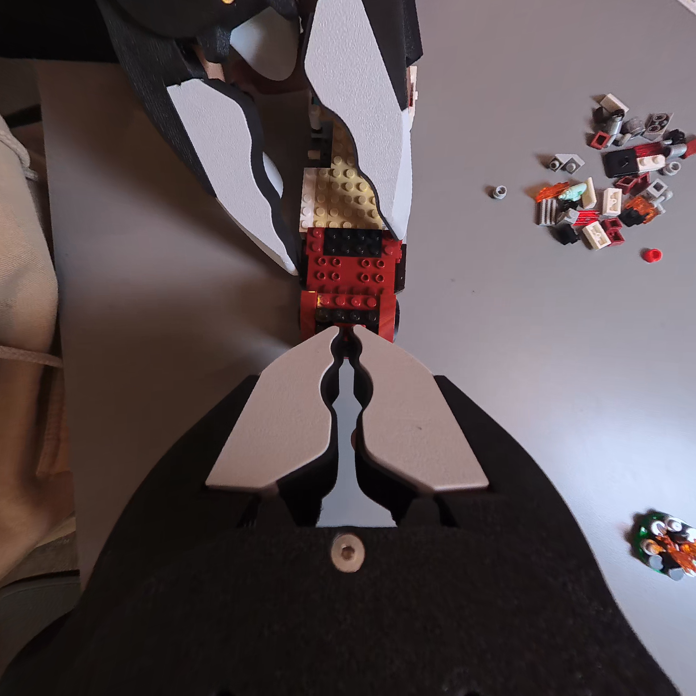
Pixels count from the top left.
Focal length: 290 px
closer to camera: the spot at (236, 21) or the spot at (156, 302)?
spot at (236, 21)
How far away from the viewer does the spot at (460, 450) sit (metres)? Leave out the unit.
0.071
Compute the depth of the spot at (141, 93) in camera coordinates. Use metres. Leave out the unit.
0.115
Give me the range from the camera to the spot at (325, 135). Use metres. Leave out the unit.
0.184
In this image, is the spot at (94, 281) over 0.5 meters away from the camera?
No.
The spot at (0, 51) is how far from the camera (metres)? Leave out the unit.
0.208
